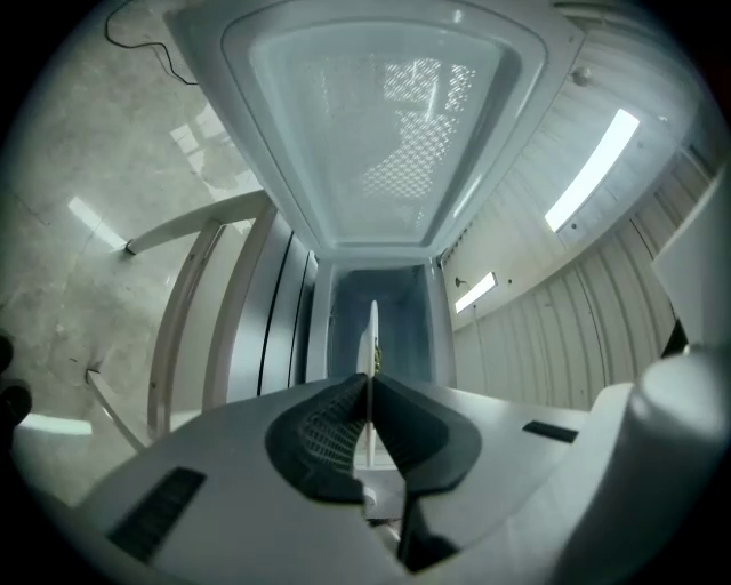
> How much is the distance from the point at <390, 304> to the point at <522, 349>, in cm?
Roughly 205.3 centimetres.
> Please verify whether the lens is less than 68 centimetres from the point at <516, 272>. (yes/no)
no
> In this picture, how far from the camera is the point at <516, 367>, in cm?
Somewhere near 152.3 centimetres.
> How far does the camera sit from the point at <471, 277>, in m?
It's about 2.632 metres away.
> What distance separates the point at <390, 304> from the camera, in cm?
50.8 centimetres, roughly.
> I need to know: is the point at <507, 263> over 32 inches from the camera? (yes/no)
yes
